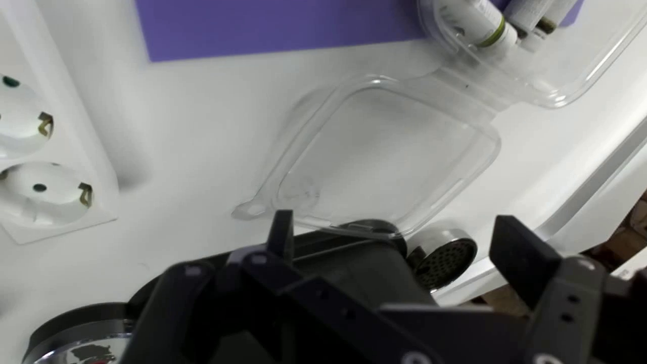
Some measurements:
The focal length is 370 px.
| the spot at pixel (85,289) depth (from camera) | 26.7 cm |
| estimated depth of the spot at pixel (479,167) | 38.0 cm |
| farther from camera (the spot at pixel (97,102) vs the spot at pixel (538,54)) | the spot at pixel (538,54) |
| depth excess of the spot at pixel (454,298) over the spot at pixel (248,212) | 27.0 cm |
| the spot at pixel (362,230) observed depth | 35.4 cm |
